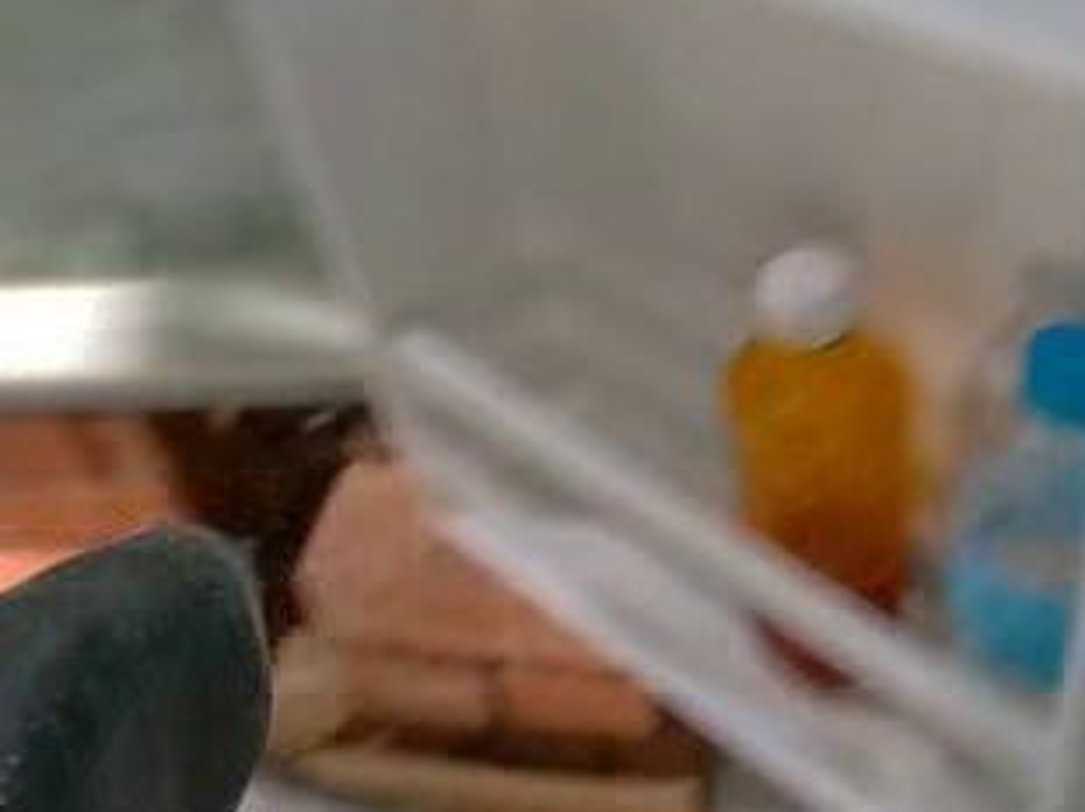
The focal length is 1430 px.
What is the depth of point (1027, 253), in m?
0.393
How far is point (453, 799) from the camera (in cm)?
87.9
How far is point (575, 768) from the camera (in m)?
0.862
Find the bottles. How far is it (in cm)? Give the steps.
Pixel: (827, 435)
Opposite edges: (733, 427), (908, 427)
Span in pixels = 908 − 733 = 175 px
Physical span ≈ 5.8 cm
Distance from the camera = focal length × physical span ÷ span in pixels = 1430 × 5.8 ÷ 175 = 47.4 cm
